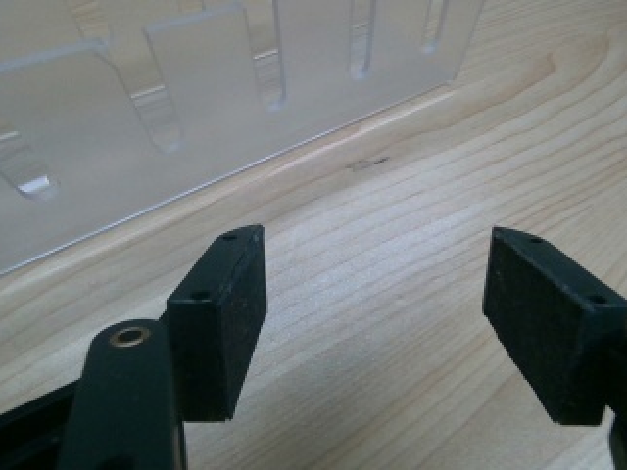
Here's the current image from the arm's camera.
**What depth does the camera see point (324,163) at? Reply in plain English.**
Maybe 7.0 inches.

**What's the distance to point (610,140) from the camera position? Reply in plain English.**
7.7 inches or so.

**Does the camera see point (73,187) from a shorter distance than point (432,102)?**
yes

